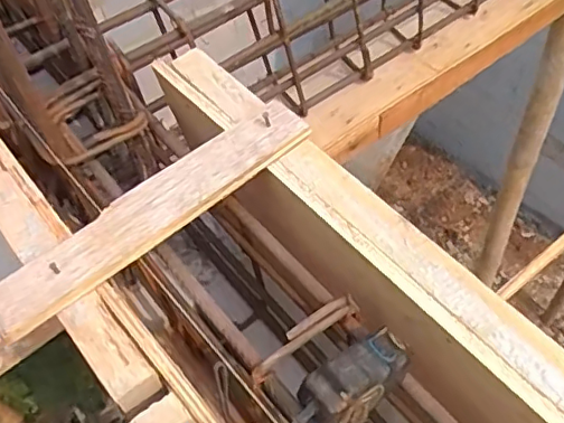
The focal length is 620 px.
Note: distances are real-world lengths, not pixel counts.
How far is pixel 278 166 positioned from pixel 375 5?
2.005 feet

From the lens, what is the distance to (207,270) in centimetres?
83.7

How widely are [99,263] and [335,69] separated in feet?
2.076

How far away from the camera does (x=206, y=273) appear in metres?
0.836

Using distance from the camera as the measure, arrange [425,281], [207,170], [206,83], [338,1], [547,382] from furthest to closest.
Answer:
[338,1] → [206,83] → [207,170] → [425,281] → [547,382]

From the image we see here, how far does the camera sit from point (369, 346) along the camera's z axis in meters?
0.458

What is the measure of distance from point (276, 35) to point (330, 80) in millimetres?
207

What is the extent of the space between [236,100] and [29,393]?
1.686 m

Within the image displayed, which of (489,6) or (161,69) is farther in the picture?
(489,6)

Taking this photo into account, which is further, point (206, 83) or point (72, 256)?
point (206, 83)

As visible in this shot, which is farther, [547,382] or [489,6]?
[489,6]

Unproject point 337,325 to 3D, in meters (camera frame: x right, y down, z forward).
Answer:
(0.045, 0.093, 0.510)

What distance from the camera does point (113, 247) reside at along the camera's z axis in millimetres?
499

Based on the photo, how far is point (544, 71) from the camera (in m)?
1.437

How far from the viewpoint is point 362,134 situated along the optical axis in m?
0.968

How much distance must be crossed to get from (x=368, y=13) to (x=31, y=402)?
160.8 centimetres

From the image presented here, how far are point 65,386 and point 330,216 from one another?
174.5 cm

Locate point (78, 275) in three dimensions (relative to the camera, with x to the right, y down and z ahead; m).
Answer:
(-0.157, 0.050, 0.487)

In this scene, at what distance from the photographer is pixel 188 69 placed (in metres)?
0.629

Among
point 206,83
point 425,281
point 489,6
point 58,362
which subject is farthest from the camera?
point 58,362

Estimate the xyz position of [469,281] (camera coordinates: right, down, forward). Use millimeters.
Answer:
(139, 52, 459)

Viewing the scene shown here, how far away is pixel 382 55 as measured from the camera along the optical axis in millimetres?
1027

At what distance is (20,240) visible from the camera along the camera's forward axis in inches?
20.69
